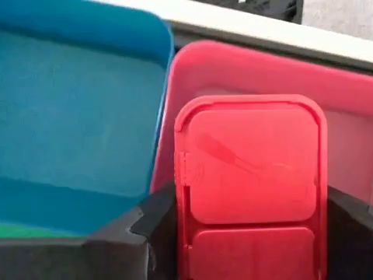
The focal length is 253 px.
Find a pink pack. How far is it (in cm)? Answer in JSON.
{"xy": [249, 175], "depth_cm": 7.6}
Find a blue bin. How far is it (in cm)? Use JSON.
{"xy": [54, 117], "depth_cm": 20.0}
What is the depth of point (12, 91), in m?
0.197
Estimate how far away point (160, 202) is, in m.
0.077
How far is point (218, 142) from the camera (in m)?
0.077
